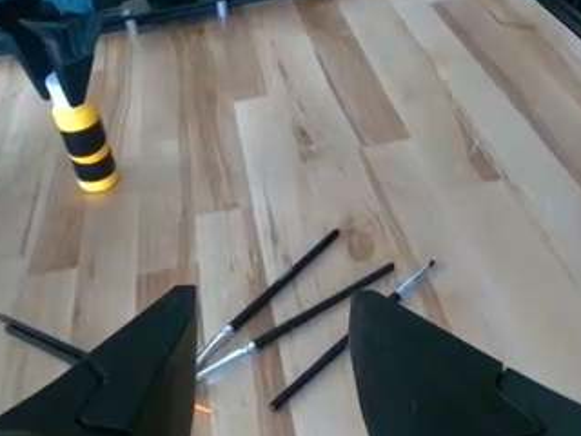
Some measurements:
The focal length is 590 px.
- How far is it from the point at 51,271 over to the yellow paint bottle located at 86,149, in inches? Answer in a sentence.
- Measured point to point, the point at 51,271 and the yellow paint bottle located at 86,149 are 4 in apart.
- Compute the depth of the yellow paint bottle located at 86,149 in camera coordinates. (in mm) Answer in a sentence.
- From the lens, the yellow paint bottle located at 86,149 is about 442 mm away.
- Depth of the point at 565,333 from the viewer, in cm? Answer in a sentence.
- The estimated depth of the point at 565,333 from the camera is 34 cm.
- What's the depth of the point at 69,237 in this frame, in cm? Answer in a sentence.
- In this image, the depth of the point at 69,237 is roughly 43 cm.
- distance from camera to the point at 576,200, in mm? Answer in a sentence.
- In camera coordinates, the point at 576,200 has a depth of 410 mm.
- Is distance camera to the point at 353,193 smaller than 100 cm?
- Yes
